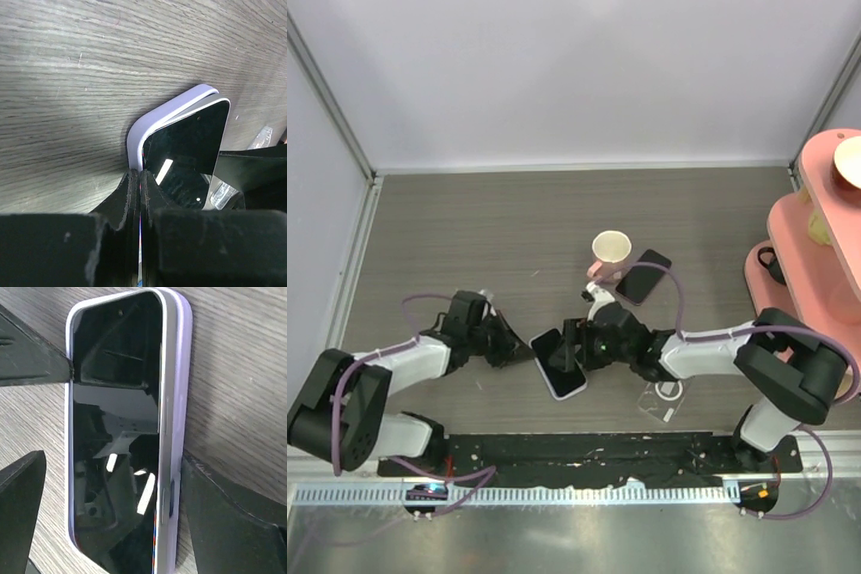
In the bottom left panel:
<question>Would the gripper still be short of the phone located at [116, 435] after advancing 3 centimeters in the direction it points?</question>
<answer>nope</answer>
